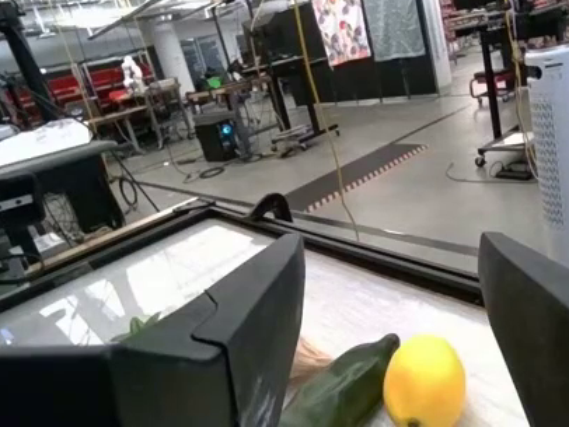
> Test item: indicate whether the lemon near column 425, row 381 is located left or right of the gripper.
Looks like right.
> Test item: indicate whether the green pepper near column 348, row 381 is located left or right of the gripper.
Looks like left.
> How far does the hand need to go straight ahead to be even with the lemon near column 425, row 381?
4.5 in from the fingertips.
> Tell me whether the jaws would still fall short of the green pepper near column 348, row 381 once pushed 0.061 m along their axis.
yes
